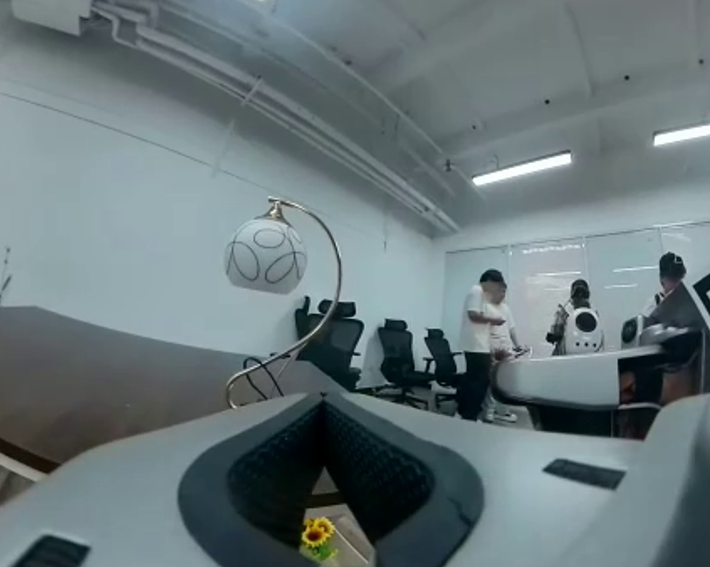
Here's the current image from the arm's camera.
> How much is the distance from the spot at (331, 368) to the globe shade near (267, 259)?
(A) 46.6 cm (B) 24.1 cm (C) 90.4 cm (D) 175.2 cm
(D)
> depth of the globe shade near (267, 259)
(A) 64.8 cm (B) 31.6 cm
(B)
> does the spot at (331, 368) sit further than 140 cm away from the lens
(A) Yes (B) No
(A)
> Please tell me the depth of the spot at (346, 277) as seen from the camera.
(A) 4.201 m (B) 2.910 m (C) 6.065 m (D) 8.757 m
(B)
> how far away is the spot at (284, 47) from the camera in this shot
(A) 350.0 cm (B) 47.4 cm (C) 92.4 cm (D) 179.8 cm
(D)
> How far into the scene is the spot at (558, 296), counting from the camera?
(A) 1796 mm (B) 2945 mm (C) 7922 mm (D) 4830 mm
(B)
